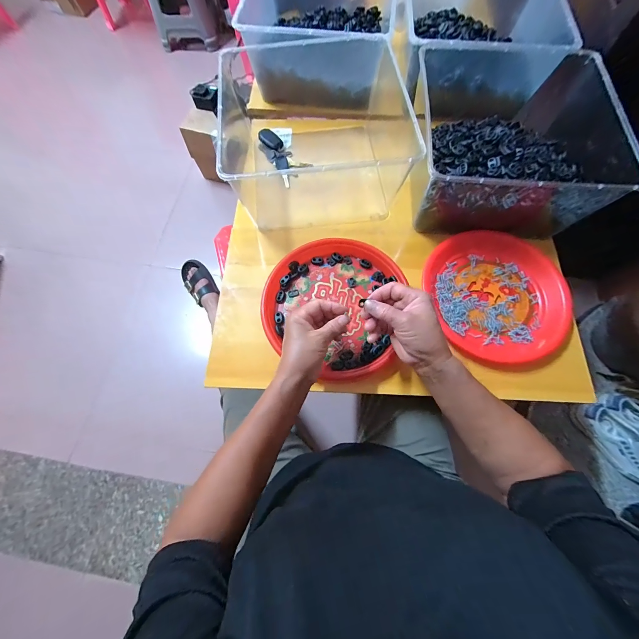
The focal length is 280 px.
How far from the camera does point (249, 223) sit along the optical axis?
525 mm

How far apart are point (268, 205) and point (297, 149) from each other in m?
0.159

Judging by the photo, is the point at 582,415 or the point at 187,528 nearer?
the point at 187,528

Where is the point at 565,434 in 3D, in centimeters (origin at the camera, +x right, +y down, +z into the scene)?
(72.5, 33.9, 81.7)

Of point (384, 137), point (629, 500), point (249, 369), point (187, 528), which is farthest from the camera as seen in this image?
point (629, 500)

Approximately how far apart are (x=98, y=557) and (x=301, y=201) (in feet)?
3.548

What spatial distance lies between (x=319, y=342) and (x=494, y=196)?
35.9cm

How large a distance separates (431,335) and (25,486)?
126.9 centimetres

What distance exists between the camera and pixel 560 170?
46.1cm

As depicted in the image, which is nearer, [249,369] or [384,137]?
[249,369]

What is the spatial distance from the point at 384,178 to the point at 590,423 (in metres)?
0.851

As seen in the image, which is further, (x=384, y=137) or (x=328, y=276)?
(x=384, y=137)

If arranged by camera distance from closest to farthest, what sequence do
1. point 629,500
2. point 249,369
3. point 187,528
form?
1. point 187,528
2. point 249,369
3. point 629,500

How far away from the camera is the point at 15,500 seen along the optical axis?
0.834 m

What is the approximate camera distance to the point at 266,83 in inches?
24.06

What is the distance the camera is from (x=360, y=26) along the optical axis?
654 millimetres

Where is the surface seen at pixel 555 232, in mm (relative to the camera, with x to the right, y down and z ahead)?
(417, -154, 490)

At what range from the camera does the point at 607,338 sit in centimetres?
81.1

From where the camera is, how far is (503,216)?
0.441 metres

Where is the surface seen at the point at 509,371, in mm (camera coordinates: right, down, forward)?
(292, 79, 427)

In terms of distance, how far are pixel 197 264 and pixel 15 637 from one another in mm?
1601

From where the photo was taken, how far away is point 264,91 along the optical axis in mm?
627

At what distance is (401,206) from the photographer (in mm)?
531
